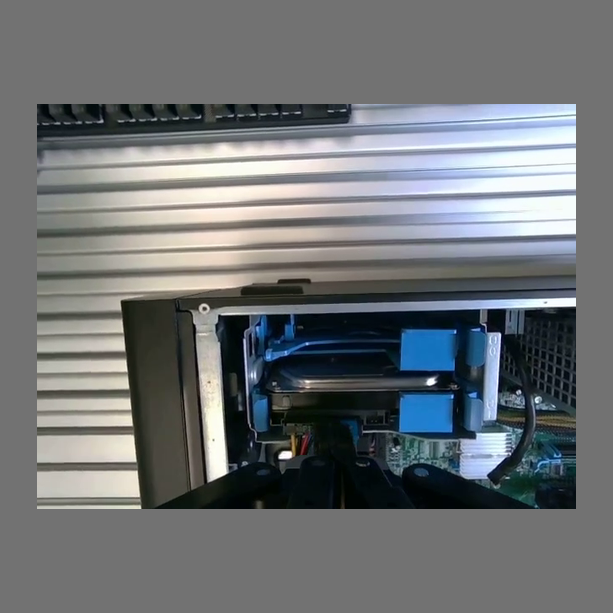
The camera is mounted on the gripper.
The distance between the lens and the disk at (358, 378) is 17.1 centimetres.
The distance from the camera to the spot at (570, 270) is 30.6 centimetres.
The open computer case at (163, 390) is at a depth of 15.2 centimetres.
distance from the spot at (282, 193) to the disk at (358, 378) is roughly 20.5 centimetres
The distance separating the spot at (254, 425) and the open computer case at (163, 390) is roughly 4.6 centimetres.
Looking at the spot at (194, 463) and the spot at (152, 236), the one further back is the spot at (152, 236).
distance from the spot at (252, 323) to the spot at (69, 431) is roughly 30.7 centimetres
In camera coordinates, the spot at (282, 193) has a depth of 30.9 centimetres.
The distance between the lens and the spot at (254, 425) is 16.2 centimetres.
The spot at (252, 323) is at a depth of 17.2 centimetres.
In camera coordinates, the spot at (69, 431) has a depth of 34.6 centimetres.
